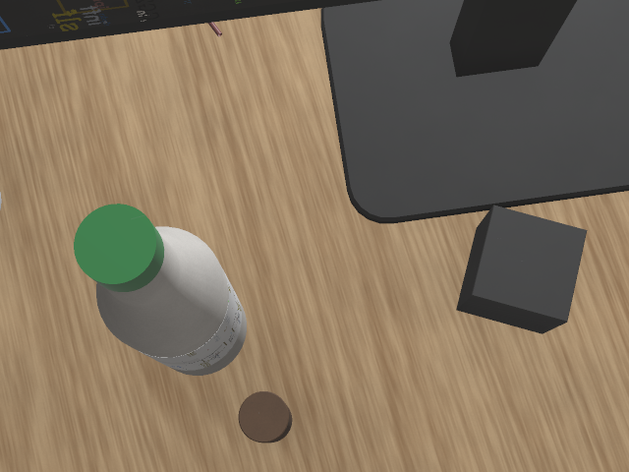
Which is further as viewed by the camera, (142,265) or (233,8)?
(233,8)

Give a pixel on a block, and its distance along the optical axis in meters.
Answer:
[522, 270], 0.486 meters

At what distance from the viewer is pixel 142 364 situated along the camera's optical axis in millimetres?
529

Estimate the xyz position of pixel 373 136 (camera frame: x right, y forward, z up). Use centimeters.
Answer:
(3.9, 55.3, 6.5)

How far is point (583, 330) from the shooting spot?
0.534m

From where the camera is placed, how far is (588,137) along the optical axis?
55.3 centimetres

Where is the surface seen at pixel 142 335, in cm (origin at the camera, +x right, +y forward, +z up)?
(-7.7, 38.0, -4.4)

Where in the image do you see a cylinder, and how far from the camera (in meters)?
(264, 417), 0.452 meters

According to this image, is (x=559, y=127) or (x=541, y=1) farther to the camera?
(x=559, y=127)

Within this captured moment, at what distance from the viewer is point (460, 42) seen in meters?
0.538

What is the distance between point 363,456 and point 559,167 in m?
0.221

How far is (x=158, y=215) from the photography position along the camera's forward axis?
55.1 centimetres

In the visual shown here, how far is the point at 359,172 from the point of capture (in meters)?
0.548

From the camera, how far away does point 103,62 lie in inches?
22.70

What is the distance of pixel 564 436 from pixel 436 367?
0.285 feet

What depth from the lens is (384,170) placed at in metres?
0.548

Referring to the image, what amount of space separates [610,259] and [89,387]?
33.7cm

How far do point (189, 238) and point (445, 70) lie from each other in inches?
9.82

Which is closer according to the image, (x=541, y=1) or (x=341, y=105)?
(x=541, y=1)
